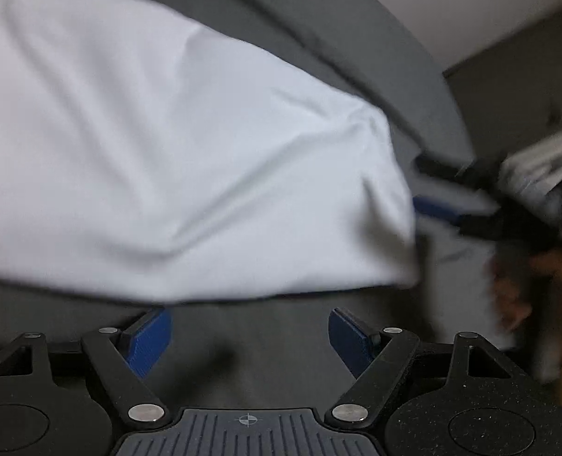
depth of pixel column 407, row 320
~262 millimetres.
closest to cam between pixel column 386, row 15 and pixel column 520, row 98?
Pixel column 386, row 15.
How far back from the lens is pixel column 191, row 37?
~194 millimetres.
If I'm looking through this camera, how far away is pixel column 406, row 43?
~702 millimetres.
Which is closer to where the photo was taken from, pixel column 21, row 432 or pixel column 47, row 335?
Pixel column 21, row 432.
